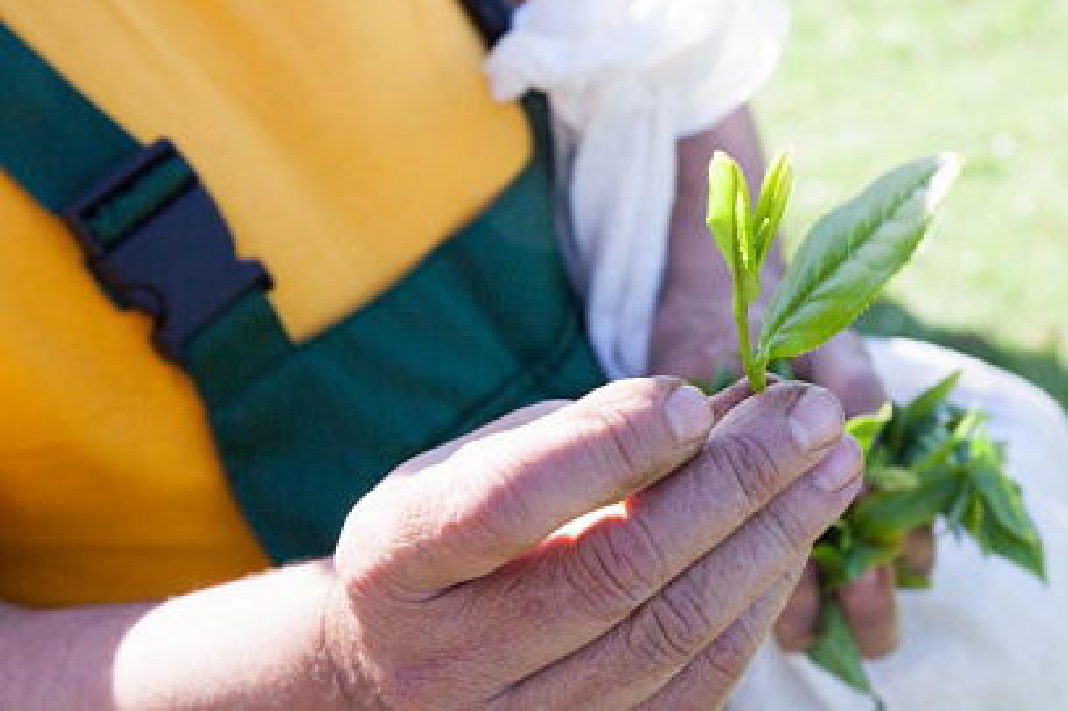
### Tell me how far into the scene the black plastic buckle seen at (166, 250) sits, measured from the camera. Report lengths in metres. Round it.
0.62

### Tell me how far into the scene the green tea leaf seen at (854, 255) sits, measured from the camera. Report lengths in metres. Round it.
0.52

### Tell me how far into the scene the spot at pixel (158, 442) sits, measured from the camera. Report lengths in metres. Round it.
0.63

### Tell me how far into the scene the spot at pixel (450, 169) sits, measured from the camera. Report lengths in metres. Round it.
0.71

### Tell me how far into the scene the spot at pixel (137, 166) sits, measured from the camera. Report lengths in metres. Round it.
0.61

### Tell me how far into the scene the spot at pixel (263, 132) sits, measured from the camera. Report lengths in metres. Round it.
0.66

